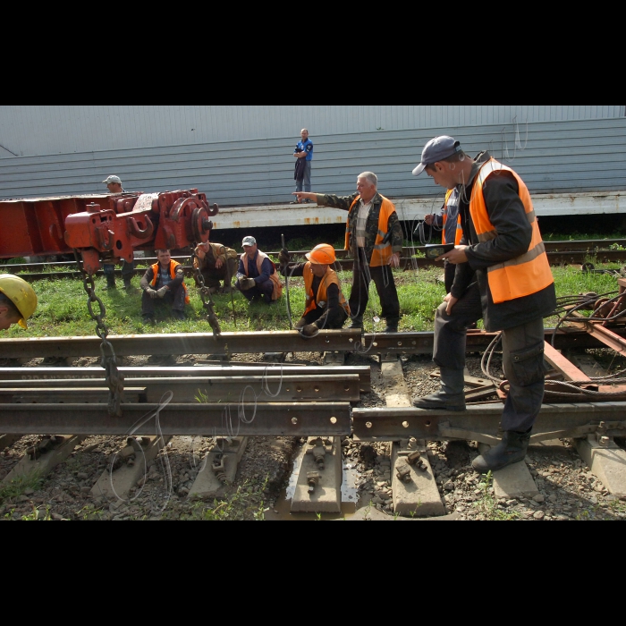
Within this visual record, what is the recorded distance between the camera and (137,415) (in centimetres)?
378

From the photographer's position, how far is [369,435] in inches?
140

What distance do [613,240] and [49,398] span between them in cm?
913

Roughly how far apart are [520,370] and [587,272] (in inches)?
203

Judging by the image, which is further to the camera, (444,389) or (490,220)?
(444,389)

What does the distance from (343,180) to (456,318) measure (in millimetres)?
10432

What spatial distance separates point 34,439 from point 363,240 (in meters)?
3.66

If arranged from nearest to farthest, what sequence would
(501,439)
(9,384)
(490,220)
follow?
(490,220), (501,439), (9,384)

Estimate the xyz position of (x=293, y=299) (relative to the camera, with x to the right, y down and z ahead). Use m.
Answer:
(-0.27, -0.20, 7.42)

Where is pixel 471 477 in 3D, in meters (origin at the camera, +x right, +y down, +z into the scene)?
(1.03, 1.07, 3.41)

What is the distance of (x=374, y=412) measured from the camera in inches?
140

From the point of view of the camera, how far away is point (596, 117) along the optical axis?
13.3m

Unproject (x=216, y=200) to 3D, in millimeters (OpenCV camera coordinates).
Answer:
(-2631, -3072, 14344)

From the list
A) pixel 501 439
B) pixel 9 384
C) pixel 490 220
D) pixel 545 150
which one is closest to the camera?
pixel 490 220

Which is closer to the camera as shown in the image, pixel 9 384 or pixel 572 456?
pixel 572 456

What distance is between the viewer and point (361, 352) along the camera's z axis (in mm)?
5293

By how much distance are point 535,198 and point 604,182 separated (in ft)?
8.71

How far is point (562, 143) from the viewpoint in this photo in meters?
12.6

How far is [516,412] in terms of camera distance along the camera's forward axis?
128 inches

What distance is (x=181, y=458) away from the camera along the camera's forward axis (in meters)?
3.83

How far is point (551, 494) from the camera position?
3215 mm

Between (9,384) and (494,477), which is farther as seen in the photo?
(9,384)

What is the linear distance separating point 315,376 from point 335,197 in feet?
8.53
